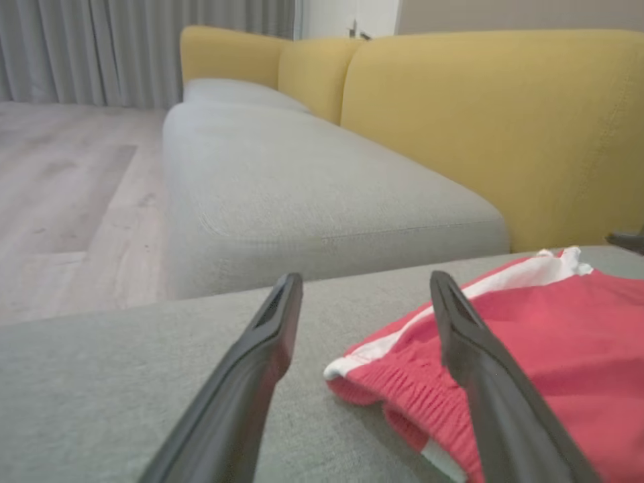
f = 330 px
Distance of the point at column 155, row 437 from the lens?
0.140 metres

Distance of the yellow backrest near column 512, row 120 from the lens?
0.633 metres

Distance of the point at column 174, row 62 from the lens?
2.988 metres

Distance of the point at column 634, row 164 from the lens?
0.510 metres

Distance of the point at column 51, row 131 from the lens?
2.042 metres

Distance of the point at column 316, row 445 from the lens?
0.139 metres

